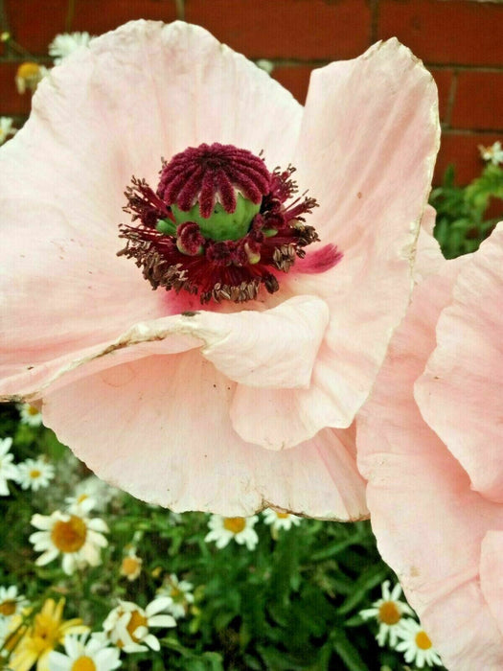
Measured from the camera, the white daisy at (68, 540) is 56.1 centimeters away.
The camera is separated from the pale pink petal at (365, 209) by 33.9 centimeters.
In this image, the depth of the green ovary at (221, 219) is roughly 35.0 centimeters.
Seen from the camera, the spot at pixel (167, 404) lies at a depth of 33.5 centimeters.
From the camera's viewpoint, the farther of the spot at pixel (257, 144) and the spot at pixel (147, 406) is the spot at pixel (257, 144).
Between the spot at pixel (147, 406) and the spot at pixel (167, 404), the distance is 0.6 centimeters.
